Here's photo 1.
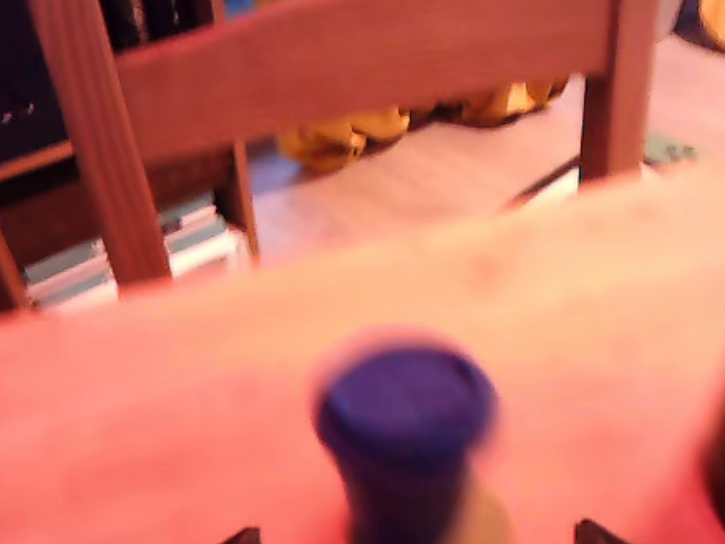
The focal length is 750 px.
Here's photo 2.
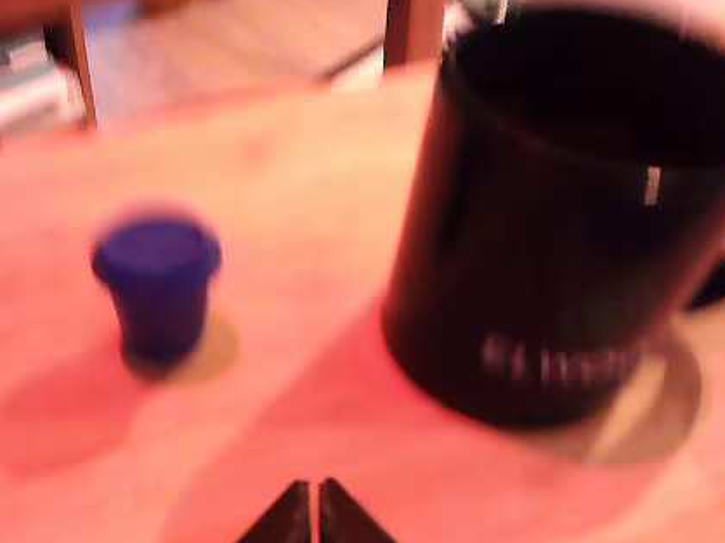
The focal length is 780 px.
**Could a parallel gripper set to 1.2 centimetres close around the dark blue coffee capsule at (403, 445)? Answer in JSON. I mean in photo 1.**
{"value": false}

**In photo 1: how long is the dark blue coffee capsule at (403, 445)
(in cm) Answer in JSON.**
{"value_cm": 4.5}

